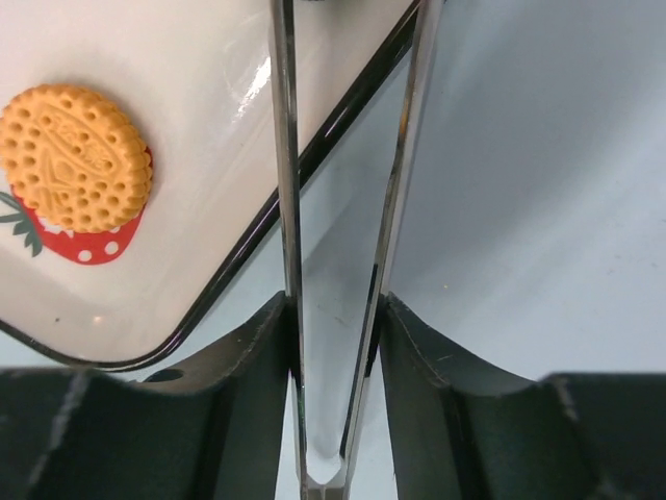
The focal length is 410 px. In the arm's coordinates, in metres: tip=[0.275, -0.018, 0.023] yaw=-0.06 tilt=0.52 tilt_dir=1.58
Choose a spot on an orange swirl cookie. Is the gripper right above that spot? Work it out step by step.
Orange swirl cookie: at (75, 158)
Going straight down, the gripper lands at: (335, 287)
Gap right in the picture ≈ -0.083 m
Gap up in the picture ≈ 0.051 m
Picture right, in the arm's axes = (cos(yaw), sin(yaw)) = (cos(-0.06), sin(-0.06)) = (0.998, -0.060)
Picture up, in the arm's axes = (-sin(yaw), cos(yaw)) = (0.060, 0.998)
Move = gap right × picture right + gap up × picture up = -0.083 × (0.998, -0.060) + 0.051 × (0.060, 0.998) = (-0.080, 0.056) m
New position = tip + move = (0.275, -0.018) + (-0.080, 0.056) = (0.195, 0.038) m
Distance to move = √((-0.080)² + 0.056²) = 0.098 m
Lined up (within 0.02 m)? 0.098 ≥ 0.02, so no
